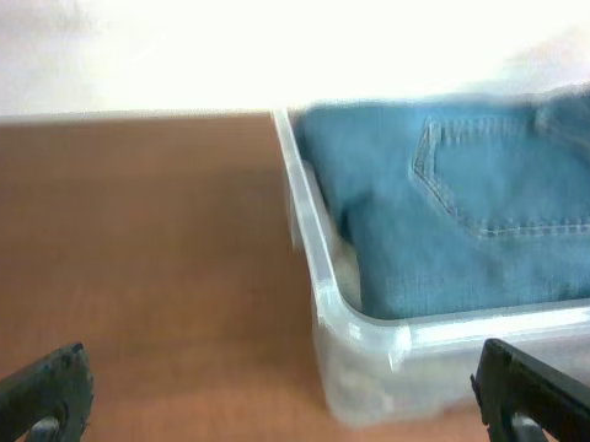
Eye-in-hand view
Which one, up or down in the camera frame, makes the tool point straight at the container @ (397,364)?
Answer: down
